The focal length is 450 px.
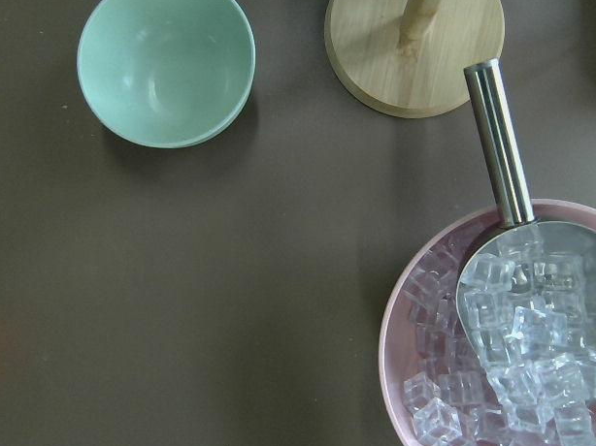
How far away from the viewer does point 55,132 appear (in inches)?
15.64

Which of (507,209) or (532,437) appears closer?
(507,209)

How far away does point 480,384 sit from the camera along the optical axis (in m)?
0.306

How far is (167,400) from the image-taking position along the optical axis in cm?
37.8

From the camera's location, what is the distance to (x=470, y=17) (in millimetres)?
374

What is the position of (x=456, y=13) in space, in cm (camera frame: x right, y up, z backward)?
(13.3, 17.6, -37.4)

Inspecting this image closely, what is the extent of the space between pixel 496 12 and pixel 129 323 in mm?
406

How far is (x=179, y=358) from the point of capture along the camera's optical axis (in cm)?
38.0

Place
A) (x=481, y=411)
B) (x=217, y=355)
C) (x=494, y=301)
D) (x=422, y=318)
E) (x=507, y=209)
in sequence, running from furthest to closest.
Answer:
(x=217, y=355) > (x=422, y=318) > (x=481, y=411) > (x=494, y=301) > (x=507, y=209)

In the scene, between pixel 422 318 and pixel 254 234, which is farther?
pixel 254 234

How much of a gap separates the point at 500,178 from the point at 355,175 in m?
0.143

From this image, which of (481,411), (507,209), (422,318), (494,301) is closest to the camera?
(507,209)

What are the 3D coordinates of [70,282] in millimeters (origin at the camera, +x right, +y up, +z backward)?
(-196, -52, -388)

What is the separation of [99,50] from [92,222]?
0.464 ft

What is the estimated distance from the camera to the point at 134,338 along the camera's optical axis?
38.3 cm

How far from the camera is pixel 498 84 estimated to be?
0.244m

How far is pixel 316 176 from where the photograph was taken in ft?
1.258

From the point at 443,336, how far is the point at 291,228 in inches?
5.81

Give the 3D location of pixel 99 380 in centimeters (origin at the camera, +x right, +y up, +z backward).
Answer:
(-16.9, -13.4, -38.2)

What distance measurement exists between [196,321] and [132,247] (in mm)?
84

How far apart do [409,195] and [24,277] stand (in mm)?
339

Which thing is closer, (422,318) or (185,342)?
(422,318)

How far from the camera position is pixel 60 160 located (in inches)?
15.57
